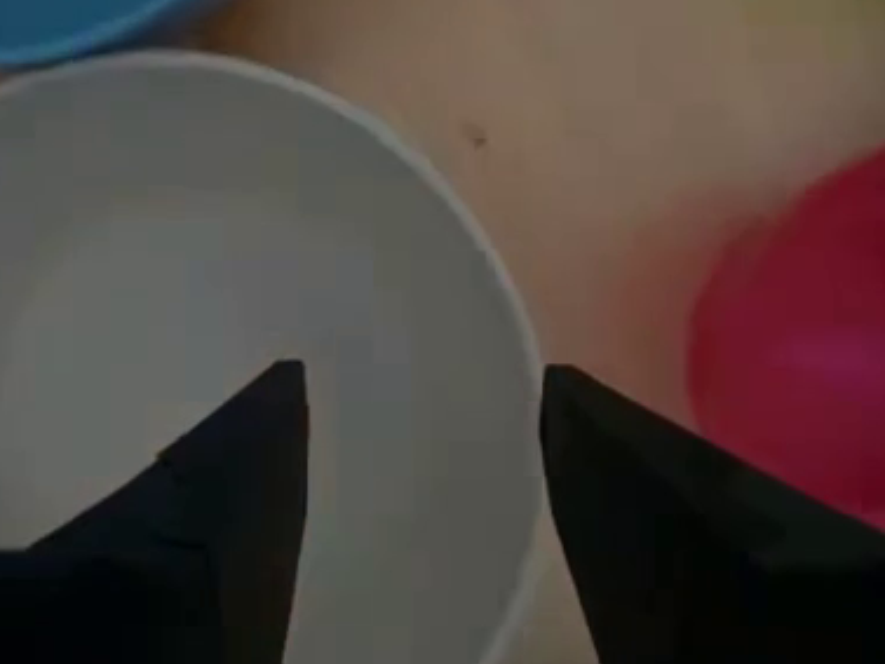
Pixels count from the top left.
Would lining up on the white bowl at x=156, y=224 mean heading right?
No.
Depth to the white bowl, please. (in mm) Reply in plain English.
Relative to the camera, the white bowl sits at a depth of 226mm.
